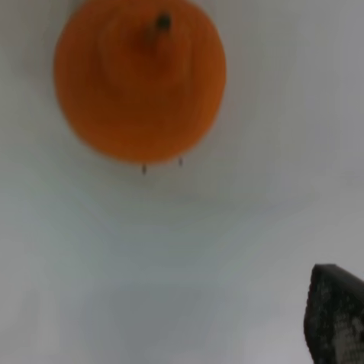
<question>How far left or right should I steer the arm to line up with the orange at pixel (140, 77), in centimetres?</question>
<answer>That's 1.1 cm right.</answer>
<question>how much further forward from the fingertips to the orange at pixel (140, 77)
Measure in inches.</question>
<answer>About 5.3 in.</answer>
